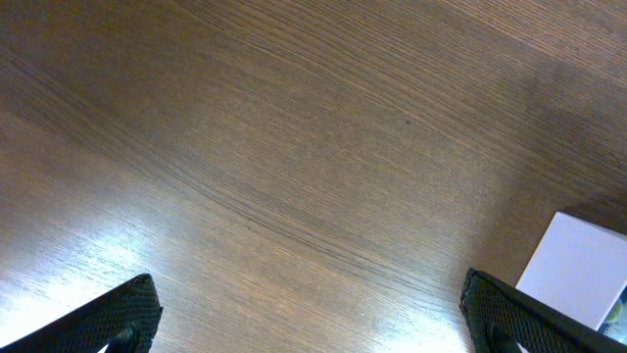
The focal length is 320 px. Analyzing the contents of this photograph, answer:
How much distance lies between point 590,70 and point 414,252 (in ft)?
0.765

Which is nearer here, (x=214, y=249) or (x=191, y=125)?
(x=191, y=125)

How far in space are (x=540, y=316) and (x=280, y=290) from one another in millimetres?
314

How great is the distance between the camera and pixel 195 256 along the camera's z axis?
0.354m

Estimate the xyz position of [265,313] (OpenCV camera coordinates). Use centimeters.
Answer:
(-5.7, 15.4, 35.9)

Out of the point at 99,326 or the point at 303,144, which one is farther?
the point at 303,144

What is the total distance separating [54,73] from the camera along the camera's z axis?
33.1cm

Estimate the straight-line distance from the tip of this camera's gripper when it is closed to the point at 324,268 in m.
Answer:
0.256

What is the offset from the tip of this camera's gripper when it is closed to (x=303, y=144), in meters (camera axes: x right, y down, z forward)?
(-0.011, -0.067, 0.226)

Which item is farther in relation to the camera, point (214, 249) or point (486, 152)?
point (214, 249)

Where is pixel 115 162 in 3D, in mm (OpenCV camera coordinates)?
(-217, -16, 342)

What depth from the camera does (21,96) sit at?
33.9cm

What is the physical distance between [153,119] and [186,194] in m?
0.086

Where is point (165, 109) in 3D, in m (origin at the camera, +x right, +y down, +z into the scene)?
(-0.155, -0.070, 0.327)

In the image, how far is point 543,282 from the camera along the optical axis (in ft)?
0.961

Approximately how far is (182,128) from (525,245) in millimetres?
371

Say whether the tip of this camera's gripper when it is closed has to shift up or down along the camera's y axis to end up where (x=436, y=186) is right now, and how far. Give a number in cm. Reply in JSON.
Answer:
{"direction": "up", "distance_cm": 2.4}

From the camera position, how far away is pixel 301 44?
0.304 metres

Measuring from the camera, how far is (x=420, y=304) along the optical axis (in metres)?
0.341

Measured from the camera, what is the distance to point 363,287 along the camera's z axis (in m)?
0.343

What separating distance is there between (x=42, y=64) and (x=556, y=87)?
1.682 feet

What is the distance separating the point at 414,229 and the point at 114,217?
32.9cm

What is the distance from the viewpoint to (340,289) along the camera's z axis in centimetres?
34.6

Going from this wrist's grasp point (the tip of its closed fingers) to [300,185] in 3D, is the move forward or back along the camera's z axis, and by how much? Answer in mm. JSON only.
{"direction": "forward", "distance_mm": 234}

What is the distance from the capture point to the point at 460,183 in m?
0.314
